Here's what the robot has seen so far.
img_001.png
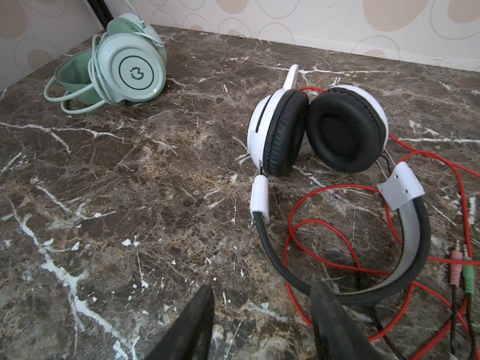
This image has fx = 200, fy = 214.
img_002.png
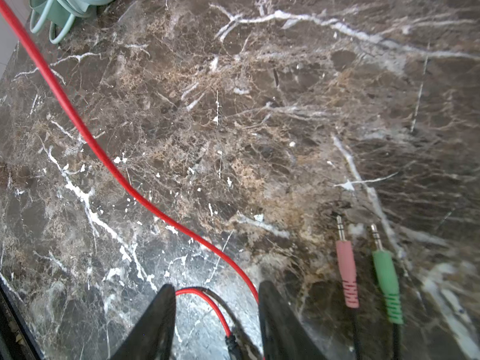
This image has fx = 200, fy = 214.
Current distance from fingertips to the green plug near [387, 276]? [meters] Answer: 0.097 m
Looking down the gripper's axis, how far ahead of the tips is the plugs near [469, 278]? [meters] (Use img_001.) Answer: 0.069 m
